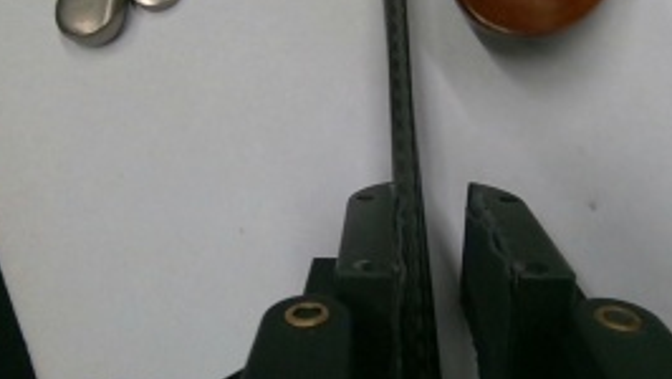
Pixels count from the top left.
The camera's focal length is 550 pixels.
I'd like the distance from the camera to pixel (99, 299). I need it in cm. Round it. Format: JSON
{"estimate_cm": 12}
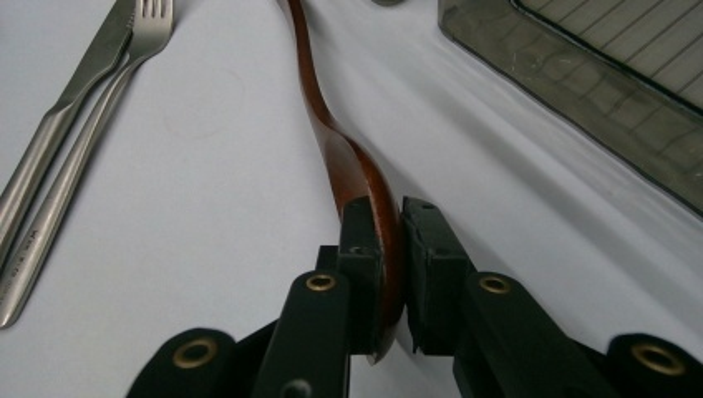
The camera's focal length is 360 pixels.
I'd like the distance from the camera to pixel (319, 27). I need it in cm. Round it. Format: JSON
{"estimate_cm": 17}
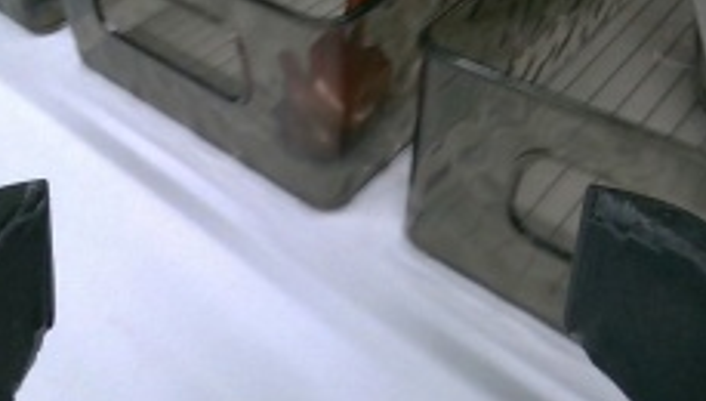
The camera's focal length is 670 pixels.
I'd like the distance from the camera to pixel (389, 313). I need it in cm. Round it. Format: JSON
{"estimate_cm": 21}
